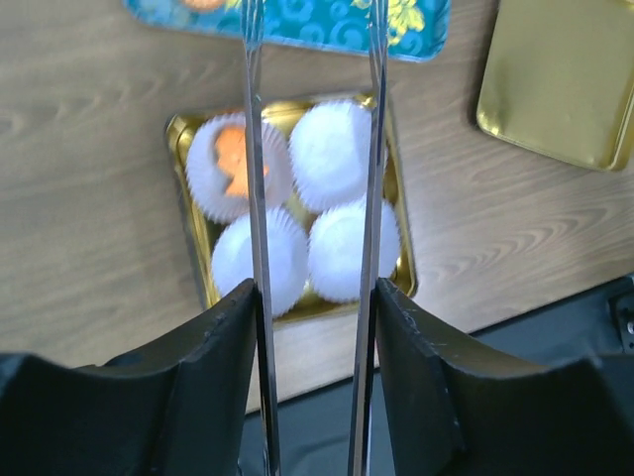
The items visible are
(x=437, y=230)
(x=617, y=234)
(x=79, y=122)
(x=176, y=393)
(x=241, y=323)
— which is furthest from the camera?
(x=617, y=234)

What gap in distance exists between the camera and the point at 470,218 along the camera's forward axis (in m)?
0.373

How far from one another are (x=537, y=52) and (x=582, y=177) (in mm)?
132

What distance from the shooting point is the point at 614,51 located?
380mm

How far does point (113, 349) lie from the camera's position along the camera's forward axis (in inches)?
13.06

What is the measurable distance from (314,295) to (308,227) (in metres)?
0.058

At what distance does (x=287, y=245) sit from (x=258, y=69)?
15.1 centimetres

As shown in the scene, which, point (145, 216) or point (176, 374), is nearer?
point (176, 374)

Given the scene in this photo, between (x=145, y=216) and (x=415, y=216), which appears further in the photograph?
(x=415, y=216)

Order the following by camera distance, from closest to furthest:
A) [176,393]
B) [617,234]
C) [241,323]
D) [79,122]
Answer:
[176,393], [241,323], [79,122], [617,234]

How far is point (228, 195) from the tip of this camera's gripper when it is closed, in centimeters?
19.4

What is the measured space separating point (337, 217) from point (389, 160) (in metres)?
0.064

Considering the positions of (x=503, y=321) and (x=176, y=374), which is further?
(x=503, y=321)

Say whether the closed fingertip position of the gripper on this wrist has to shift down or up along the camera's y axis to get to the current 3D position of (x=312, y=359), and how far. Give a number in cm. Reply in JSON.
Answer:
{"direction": "down", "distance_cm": 9.3}

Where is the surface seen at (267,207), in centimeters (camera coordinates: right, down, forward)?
(-4.3, -2.7, 31.9)

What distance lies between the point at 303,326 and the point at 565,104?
33.3 cm

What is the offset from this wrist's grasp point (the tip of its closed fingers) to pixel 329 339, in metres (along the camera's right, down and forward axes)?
(0.010, 0.075, 0.213)

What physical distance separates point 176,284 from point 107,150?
0.406 feet

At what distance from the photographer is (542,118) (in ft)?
1.224

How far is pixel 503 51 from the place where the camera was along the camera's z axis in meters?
0.360

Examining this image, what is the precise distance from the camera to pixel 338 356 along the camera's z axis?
1.200 ft

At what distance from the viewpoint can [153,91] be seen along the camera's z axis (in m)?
0.315

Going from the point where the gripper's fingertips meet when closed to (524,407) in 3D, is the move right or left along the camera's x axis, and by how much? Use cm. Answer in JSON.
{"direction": "right", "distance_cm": 2.7}

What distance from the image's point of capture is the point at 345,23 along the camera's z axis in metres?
0.331

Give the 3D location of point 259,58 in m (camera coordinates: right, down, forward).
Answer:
(-0.052, -0.155, 0.326)

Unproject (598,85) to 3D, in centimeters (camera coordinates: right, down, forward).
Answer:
(27.6, -15.4, 38.0)

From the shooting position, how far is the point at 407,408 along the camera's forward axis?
0.095 metres
